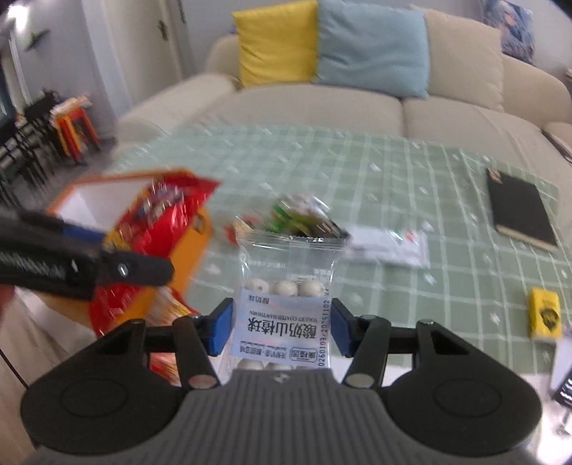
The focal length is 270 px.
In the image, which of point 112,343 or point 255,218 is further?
point 255,218

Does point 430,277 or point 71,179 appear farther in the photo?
point 71,179

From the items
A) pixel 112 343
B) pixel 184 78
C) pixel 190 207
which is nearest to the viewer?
pixel 112 343

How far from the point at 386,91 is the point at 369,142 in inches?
16.40

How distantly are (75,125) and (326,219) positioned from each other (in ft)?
8.435

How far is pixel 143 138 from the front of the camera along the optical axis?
822 millimetres

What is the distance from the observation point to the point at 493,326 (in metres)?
0.240

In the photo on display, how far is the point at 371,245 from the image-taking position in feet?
1.122

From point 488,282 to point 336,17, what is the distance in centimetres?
101.0

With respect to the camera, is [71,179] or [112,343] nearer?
[112,343]

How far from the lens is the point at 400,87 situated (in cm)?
76.4

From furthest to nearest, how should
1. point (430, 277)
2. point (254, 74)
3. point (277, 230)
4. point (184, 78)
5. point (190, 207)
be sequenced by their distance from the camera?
point (184, 78) > point (254, 74) > point (277, 230) > point (430, 277) > point (190, 207)

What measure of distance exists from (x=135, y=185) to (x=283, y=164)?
29.1 centimetres

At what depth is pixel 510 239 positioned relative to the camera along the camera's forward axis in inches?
12.62

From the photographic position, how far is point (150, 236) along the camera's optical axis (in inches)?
6.01

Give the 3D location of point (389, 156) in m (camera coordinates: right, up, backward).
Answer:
(0.228, 0.181, -0.519)

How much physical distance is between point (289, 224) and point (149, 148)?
60.2cm

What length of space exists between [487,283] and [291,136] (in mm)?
529

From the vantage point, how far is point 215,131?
717mm

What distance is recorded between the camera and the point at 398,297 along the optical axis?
29.5 cm

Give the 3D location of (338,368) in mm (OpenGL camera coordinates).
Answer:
(56, -126, -243)

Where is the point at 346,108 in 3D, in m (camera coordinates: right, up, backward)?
(0.194, 0.397, -0.715)

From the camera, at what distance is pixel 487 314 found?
0.252m
